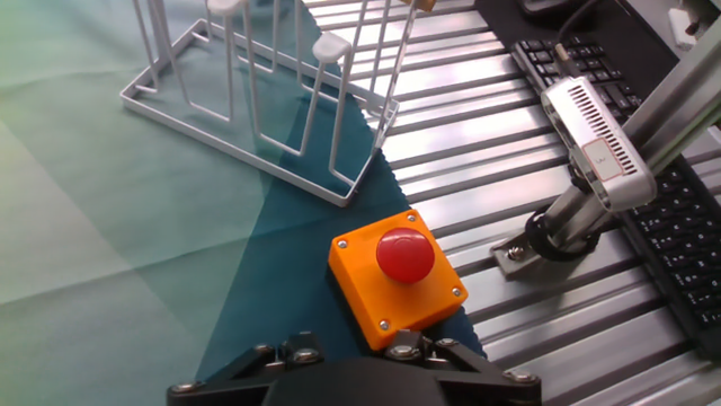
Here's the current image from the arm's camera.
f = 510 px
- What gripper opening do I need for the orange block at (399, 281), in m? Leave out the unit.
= 0.08
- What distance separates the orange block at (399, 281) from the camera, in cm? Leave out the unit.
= 33
